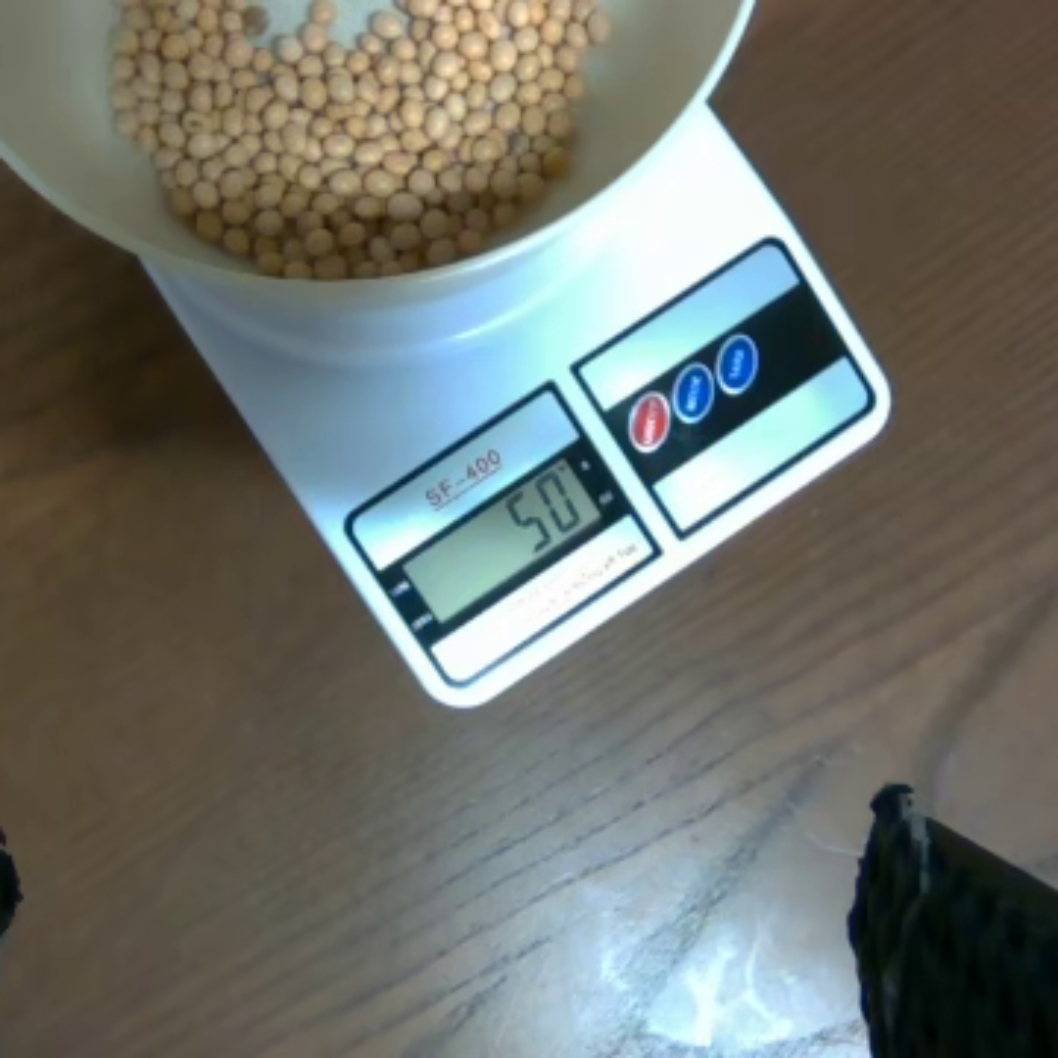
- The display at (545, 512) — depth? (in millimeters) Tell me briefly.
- The display at (545, 512) sits 254 mm from the camera.
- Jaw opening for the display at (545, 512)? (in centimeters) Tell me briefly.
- The display at (545, 512) is roughly 1.9 cm across.
